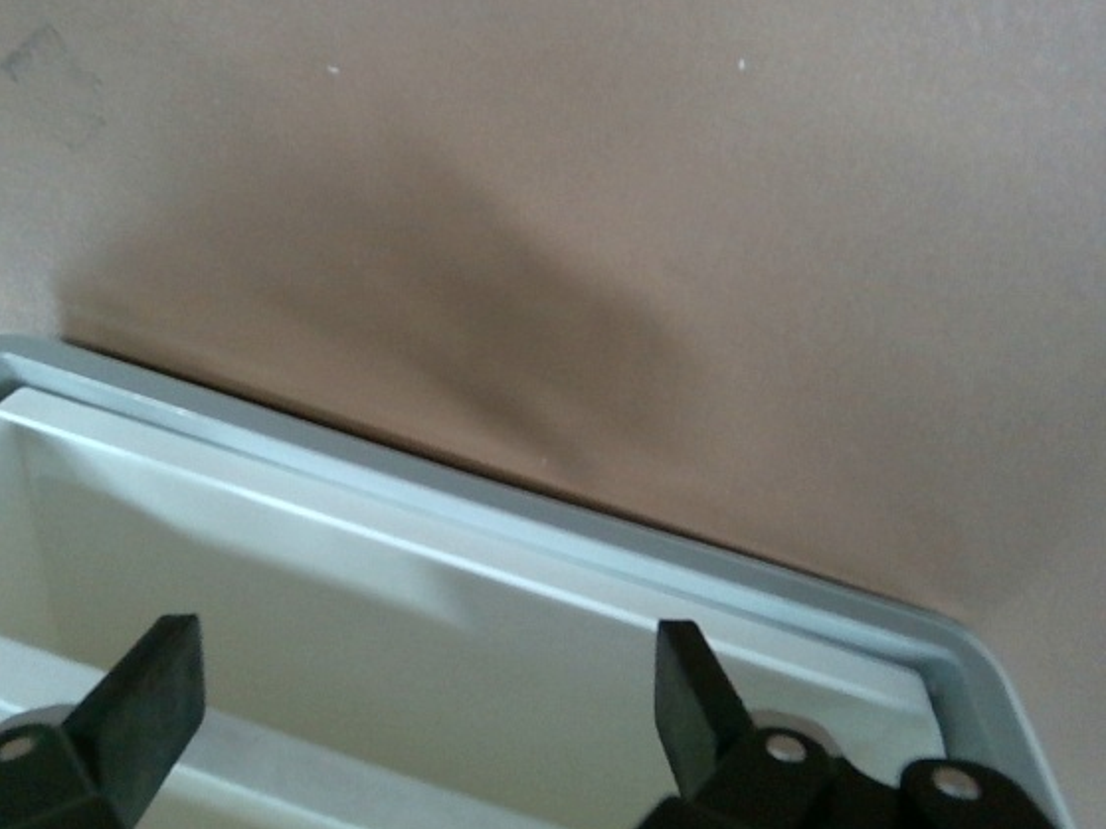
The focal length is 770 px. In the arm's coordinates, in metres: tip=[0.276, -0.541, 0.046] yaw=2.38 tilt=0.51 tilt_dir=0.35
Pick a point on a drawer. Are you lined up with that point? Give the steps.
Drawer: pixel (436, 562)
Spot straight below the gripper: (431, 662)
Offset right in the picture ≈ -0.007 m
Offset up in the picture ≈ -0.001 m
Picture right, in the arm's axes = (cos(yaw), sin(yaw)) = (cos(2.38), sin(2.38)) = (-0.724, 0.690)
Picture up, in the arm's axes = (-sin(yaw), cos(yaw)) = (-0.690, -0.724)
Move = offset right * picture right + offset up * picture up = -0.007 * (-0.724, 0.690) + (-0.001) * (-0.690, -0.724) = (0.006, -0.004) m
Goal = tip + move = (0.276, -0.541) + (0.006, -0.004) = (0.282, -0.545) m
Distance to move = sqrt(0.006^2 + (-0.004)^2) = 0.007 m
Lined up (within 0.02 m)? 0.007 < 0.02, so yes
